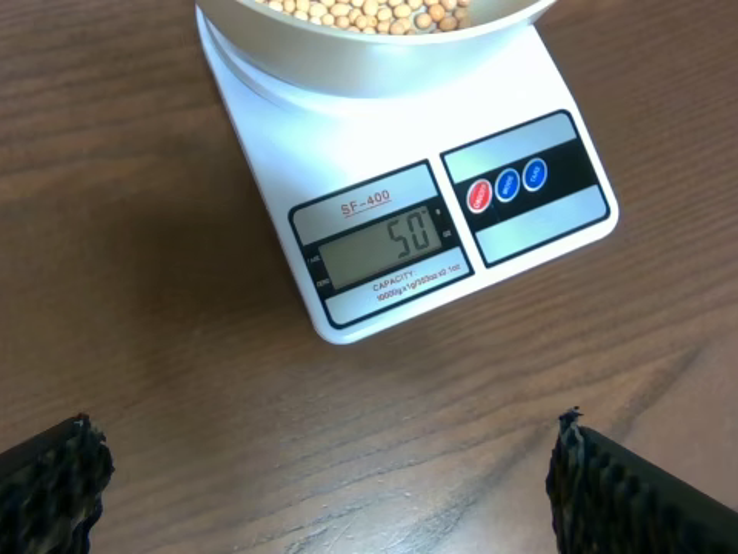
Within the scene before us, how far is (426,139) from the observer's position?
0.740ft

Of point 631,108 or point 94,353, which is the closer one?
point 94,353

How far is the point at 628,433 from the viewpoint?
23.3 cm

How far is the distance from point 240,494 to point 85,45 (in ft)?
0.739

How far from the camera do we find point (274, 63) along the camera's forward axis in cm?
17.4

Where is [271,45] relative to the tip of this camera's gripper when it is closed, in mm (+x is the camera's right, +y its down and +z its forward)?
(-24, -108, 63)

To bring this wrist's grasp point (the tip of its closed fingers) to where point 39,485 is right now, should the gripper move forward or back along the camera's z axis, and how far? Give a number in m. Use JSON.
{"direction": "back", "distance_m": 0.019}

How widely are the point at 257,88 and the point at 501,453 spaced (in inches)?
7.46

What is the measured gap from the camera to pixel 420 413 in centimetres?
22.2

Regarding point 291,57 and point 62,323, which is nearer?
point 291,57

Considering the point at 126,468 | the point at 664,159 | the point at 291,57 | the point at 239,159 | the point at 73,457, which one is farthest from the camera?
the point at 664,159

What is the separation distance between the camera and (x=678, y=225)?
0.258 meters

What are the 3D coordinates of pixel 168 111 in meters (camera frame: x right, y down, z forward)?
(-0.097, -0.080, 0.235)

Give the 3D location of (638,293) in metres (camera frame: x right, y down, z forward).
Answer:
(0.129, 0.008, 0.248)

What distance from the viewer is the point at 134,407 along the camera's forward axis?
8.10 inches

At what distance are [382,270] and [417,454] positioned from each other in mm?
81

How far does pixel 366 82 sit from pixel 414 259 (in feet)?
0.254

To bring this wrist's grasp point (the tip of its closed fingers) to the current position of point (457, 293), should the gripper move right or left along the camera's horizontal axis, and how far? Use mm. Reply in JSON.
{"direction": "right", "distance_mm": 46}

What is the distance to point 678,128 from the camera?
270 millimetres

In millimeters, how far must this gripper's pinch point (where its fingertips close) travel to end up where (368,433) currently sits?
127

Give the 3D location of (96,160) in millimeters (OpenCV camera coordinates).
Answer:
(-128, -55, 225)

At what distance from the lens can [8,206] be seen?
0.705 ft

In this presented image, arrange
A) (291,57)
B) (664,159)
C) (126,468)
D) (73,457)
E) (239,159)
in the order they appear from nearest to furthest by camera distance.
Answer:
(73,457), (291,57), (126,468), (239,159), (664,159)

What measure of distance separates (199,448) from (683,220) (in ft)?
0.837

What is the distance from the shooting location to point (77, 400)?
203 millimetres

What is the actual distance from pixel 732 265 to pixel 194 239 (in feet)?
0.857

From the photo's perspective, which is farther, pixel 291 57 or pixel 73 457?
pixel 291 57
